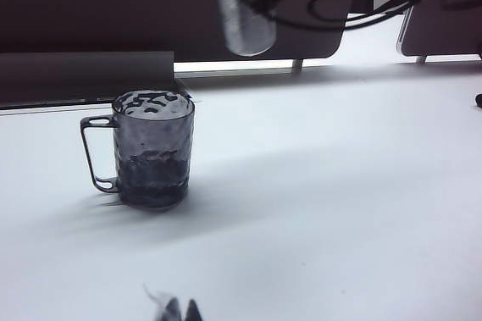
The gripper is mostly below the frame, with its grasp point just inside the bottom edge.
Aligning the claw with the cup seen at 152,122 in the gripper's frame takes 5.1 cm to the left and 5.3 cm down.
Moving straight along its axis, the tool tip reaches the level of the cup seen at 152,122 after 24.3 cm.
